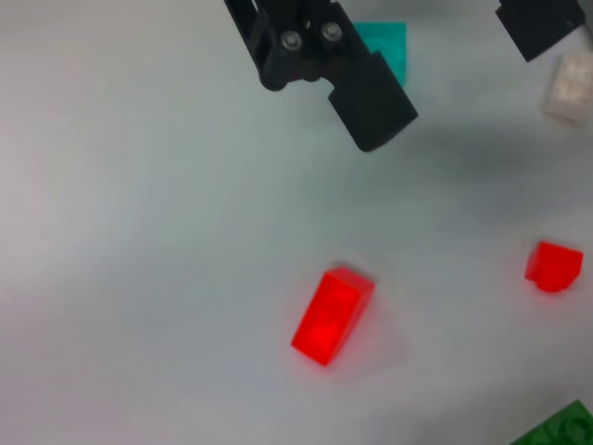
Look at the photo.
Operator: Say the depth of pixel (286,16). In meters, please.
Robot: 0.146
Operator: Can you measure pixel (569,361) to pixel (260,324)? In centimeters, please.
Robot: 11.2
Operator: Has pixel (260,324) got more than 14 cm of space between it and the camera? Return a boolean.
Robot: true
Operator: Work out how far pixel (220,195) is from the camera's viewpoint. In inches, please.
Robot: 9.6
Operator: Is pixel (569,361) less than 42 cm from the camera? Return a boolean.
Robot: true
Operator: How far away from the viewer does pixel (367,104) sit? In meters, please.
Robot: 0.155
